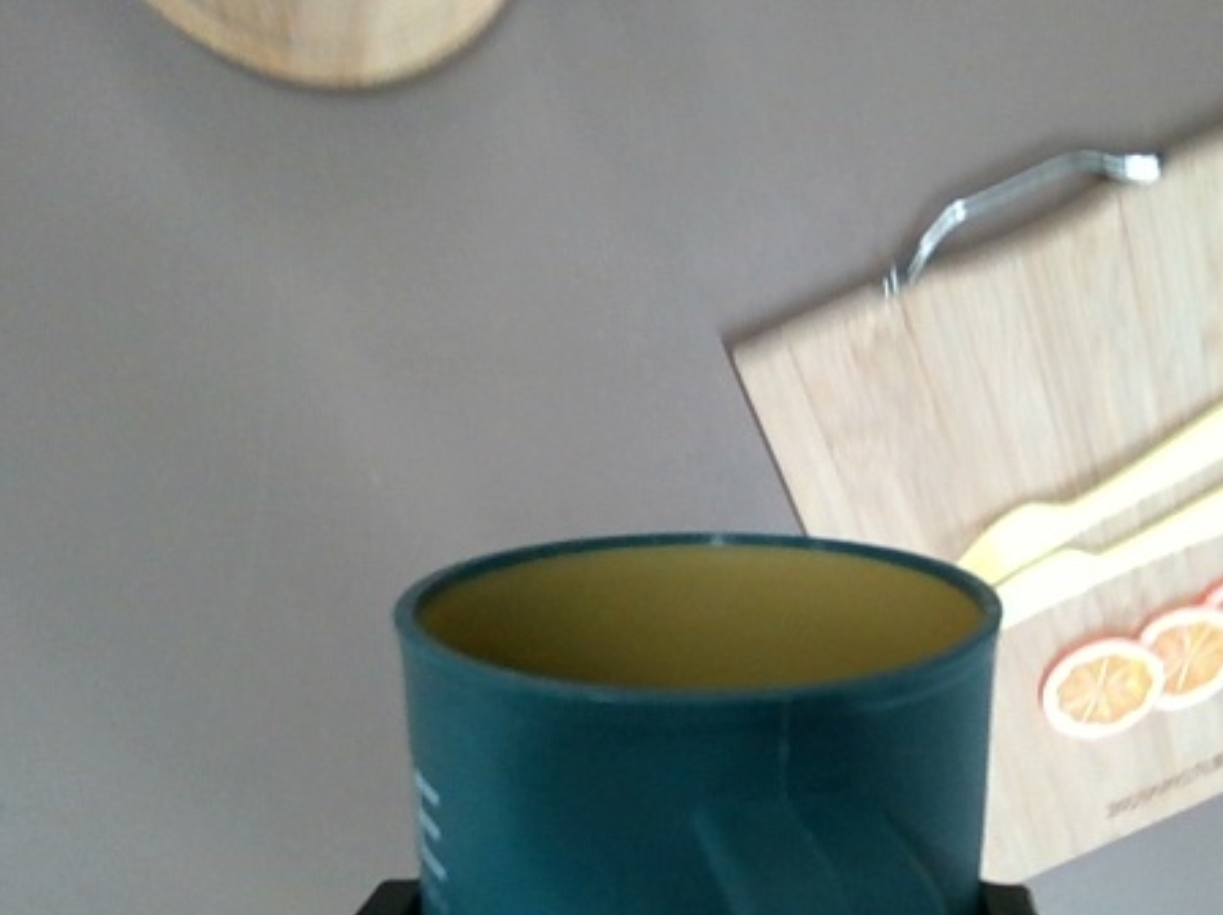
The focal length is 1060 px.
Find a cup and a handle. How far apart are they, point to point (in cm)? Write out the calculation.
Cup: pixel (701, 750), depth ≈ 10.0 cm
Handle: pixel (1137, 167), depth ≈ 39.2 cm
Difference across the image ≈ 21.8 cm
Depth difference = 39.2 - 10.0 = 29.2 cm
Total distance = √(difference across the image² + depth difference²) = √(21.8² + 29.2²) = 36.4 cm
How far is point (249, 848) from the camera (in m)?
0.472
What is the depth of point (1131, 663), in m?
0.490
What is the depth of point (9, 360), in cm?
35.7
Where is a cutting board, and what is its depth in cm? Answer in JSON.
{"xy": [987, 385], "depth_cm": 41.8}
